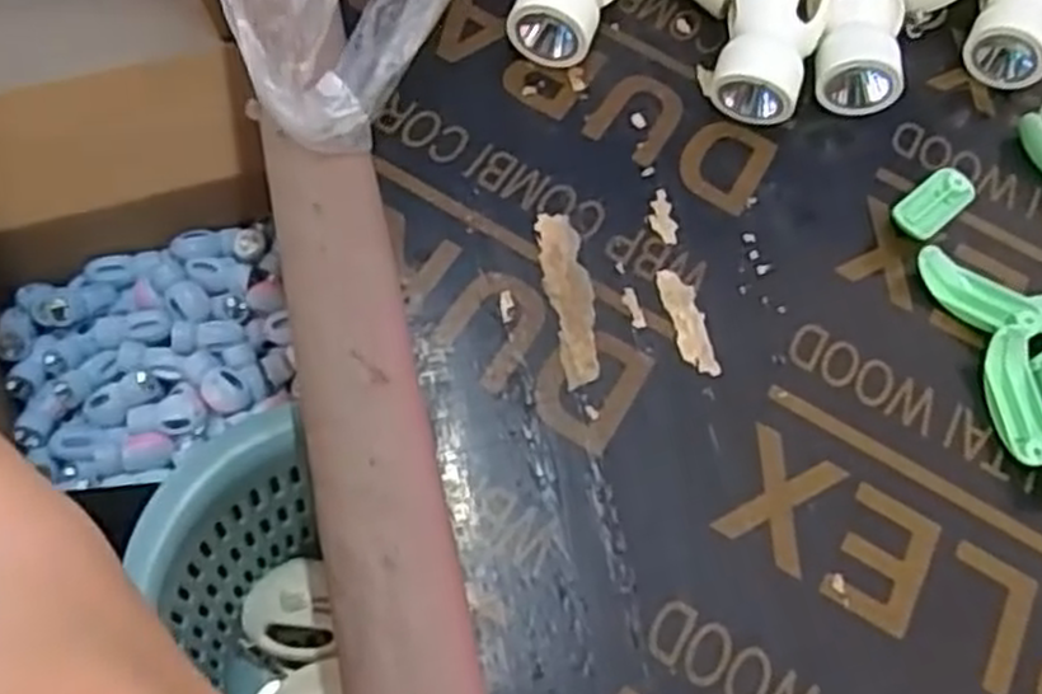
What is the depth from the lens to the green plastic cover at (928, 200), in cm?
33.8
